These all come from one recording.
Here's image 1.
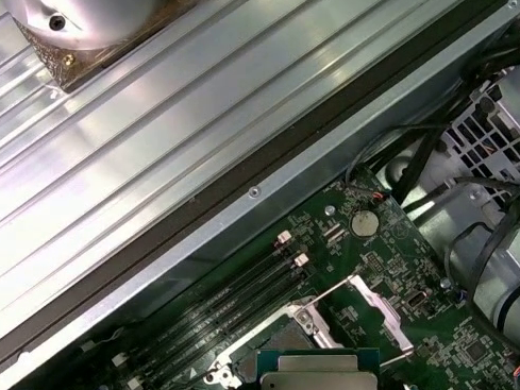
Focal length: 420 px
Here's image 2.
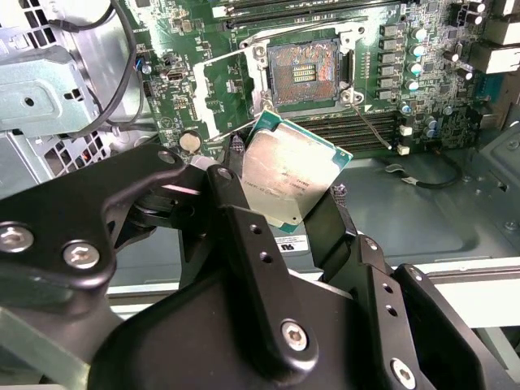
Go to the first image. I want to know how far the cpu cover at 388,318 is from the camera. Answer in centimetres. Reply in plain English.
Around 29.7 cm.
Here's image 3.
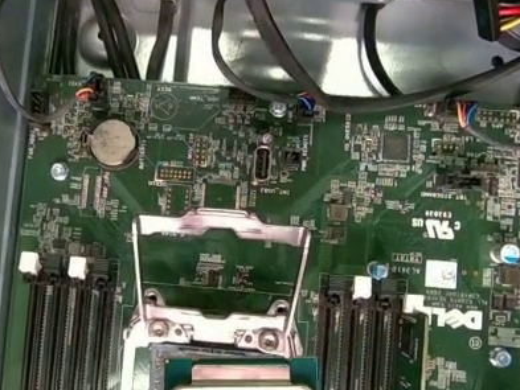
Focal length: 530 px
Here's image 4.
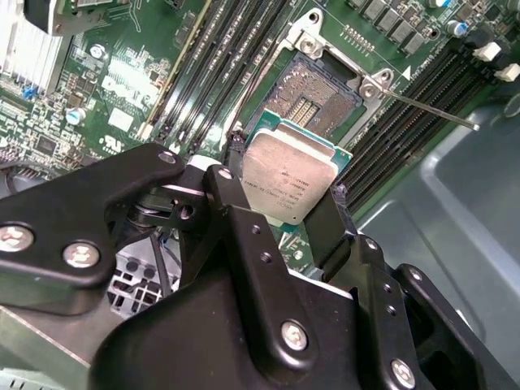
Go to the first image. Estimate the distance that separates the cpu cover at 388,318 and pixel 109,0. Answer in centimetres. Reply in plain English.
It comes to 33.0 cm.
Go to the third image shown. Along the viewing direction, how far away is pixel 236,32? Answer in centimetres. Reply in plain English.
Pixel 236,32 sits about 24.9 cm away.
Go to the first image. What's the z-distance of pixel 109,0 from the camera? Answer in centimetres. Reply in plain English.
It's about 35.2 cm away.
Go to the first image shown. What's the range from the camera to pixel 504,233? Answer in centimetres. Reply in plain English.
The depth is 23.2 cm.
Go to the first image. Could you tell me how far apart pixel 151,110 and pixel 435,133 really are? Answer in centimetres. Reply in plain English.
Estimated: 23.8 cm.
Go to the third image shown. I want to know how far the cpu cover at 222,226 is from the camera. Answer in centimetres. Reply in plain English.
Somewhere near 22.3 cm.
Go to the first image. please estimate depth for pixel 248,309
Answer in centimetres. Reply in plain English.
Depth: 31.0 cm.
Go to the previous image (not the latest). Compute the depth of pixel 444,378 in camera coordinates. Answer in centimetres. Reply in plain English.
The camera is 22.9 cm from pixel 444,378.
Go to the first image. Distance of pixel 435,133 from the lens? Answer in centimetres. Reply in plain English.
The camera is 32.1 cm from pixel 435,133.
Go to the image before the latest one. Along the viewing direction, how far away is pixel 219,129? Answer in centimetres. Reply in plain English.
It's about 23.1 cm away.
